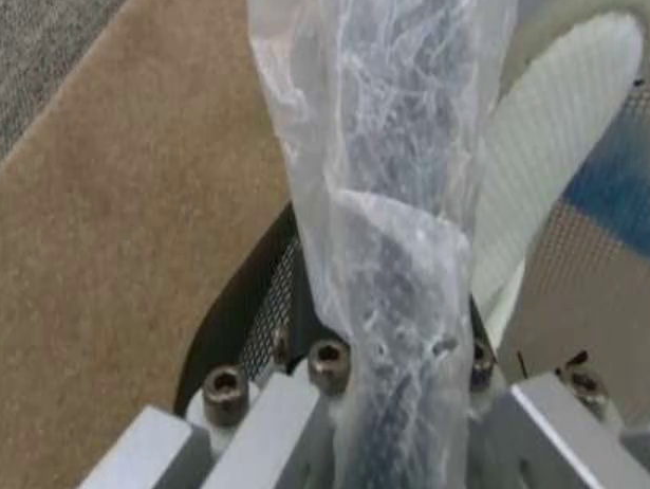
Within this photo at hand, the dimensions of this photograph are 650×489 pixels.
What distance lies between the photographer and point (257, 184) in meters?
0.43

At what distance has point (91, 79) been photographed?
41.8 cm

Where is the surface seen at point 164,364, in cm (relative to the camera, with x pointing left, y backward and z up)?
(11.2, -36.1, -6.3)

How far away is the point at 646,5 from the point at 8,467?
36.5cm

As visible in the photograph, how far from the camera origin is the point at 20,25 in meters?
0.42

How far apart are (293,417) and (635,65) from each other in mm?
146

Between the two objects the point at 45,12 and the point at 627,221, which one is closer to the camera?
the point at 627,221

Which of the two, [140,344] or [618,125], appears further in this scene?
[140,344]

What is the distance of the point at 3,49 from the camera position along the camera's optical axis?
0.41m

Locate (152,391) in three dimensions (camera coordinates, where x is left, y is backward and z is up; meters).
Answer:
(0.117, -0.353, -0.075)

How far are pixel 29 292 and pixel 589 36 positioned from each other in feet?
1.15

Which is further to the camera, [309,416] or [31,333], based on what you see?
[31,333]

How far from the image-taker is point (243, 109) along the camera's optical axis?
45.2cm

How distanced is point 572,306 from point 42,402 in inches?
12.42

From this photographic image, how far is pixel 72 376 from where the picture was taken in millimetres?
341

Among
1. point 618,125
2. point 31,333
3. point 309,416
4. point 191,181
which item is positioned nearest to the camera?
point 309,416

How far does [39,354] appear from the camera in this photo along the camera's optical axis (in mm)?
340

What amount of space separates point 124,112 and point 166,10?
9.3cm

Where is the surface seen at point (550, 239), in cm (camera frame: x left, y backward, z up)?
(-10.4, -23.9, 0.2)

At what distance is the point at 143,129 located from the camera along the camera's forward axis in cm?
41.7

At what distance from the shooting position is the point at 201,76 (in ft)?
1.48

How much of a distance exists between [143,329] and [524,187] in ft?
0.92

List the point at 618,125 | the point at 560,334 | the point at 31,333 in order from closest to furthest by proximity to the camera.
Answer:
the point at 618,125
the point at 560,334
the point at 31,333
